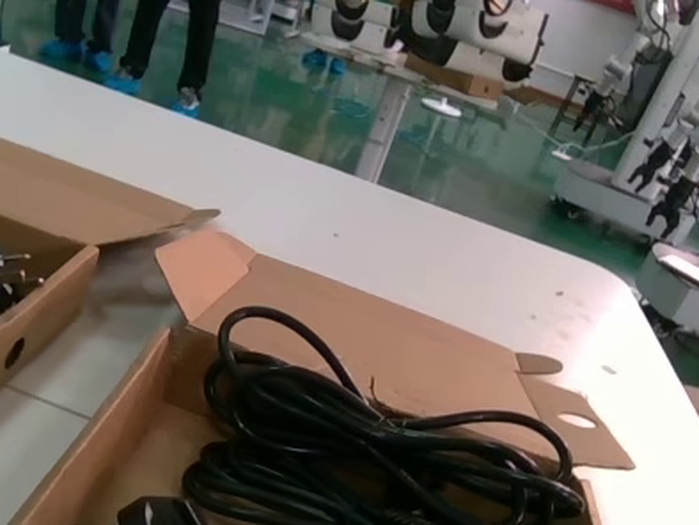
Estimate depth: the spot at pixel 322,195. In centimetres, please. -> 76.3
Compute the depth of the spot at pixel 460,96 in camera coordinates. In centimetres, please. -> 170.2
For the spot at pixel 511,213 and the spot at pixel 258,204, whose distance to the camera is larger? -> spot at pixel 511,213
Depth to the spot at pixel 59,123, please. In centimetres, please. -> 71.8
